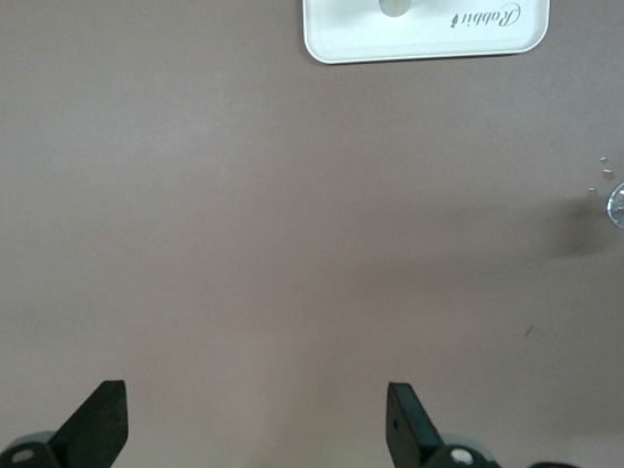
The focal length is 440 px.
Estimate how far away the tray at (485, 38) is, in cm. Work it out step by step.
Actual size ≈ 31.3 cm
Edge pixels: (302, 13), (549, 13)
Apparent size = 549 − 302 = 247 px
Depth = focal length × actual size ÷ apparent size = 440 × 31.3 ÷ 247 = 55.8 cm
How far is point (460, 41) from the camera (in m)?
0.57
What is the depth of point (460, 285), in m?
0.63
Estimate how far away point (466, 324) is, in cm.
64.0
